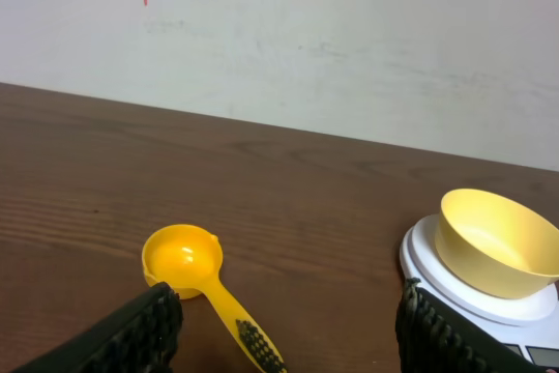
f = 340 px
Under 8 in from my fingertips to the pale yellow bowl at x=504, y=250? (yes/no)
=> No
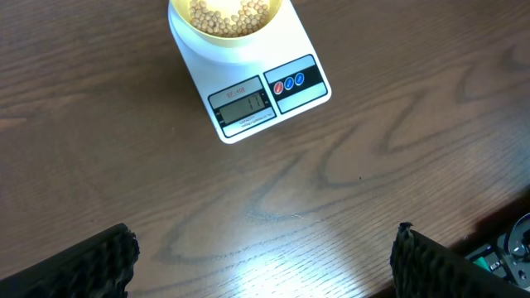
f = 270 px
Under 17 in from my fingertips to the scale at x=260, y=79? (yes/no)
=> Yes
